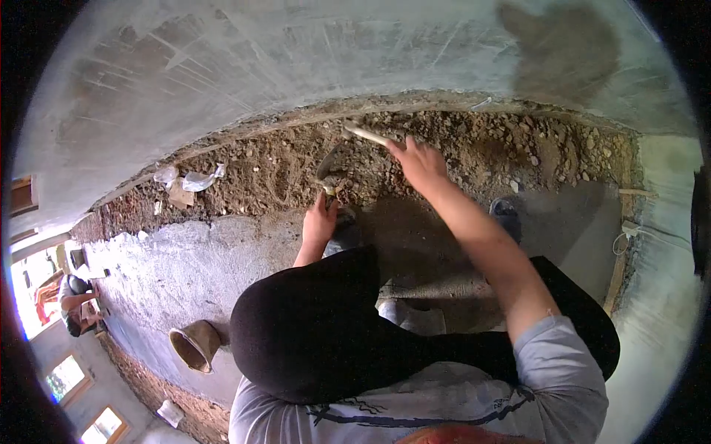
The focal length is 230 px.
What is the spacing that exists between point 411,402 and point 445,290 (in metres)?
0.557

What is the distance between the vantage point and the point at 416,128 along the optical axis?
633 millimetres

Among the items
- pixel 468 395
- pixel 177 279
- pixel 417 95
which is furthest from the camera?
pixel 177 279

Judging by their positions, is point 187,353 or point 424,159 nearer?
point 424,159

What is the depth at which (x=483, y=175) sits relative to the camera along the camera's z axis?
64.0 cm

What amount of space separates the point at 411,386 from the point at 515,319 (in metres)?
0.187

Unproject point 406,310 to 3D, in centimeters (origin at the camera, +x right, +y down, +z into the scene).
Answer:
(14.3, 27.5, 68.0)

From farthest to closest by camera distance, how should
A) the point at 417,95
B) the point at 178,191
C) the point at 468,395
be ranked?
the point at 178,191
the point at 417,95
the point at 468,395

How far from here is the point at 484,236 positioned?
365mm

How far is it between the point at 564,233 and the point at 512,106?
51.3 centimetres

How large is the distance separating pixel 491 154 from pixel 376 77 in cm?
45.4

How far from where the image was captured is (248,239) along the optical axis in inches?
27.92

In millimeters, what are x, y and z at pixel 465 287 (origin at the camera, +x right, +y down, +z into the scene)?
(363, 225, 719)

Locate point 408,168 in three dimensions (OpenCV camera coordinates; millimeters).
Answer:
(106, -122, 492)

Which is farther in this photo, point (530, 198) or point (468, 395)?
point (530, 198)

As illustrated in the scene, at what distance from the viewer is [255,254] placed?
0.720 metres

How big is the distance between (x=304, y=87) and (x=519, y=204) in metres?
0.721

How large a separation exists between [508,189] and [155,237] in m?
1.459

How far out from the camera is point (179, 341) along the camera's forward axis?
26.92 inches

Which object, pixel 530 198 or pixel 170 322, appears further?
pixel 170 322

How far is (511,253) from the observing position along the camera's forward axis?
0.327m

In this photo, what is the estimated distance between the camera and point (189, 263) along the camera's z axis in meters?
0.748

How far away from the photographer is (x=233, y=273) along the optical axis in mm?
735
